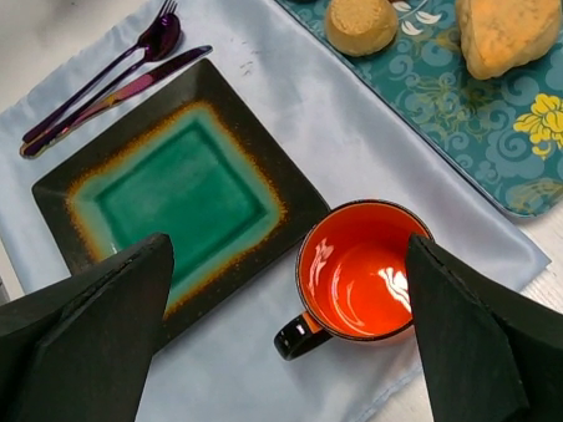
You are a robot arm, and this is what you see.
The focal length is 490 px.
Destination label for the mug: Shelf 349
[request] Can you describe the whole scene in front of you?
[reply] A table setting is laid out on a pale, shiny cloth, with a square dish, a mug and some shiny metallic cutlery. Beside it is a patterned surface with bread-like items on it. Your two dark gripper fingers show at the bottom of the view.
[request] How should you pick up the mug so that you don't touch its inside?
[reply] Grip it by its handle.
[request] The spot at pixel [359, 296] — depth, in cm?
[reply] 36.0 cm
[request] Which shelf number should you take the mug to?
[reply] Shelf 349
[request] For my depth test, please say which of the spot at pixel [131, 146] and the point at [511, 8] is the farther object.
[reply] The spot at pixel [131, 146]
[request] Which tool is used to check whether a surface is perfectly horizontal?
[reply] A spirit level
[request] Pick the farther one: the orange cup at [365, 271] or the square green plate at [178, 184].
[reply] The square green plate
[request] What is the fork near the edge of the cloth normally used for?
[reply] It is used for picking up food and bringing it to the mouth.
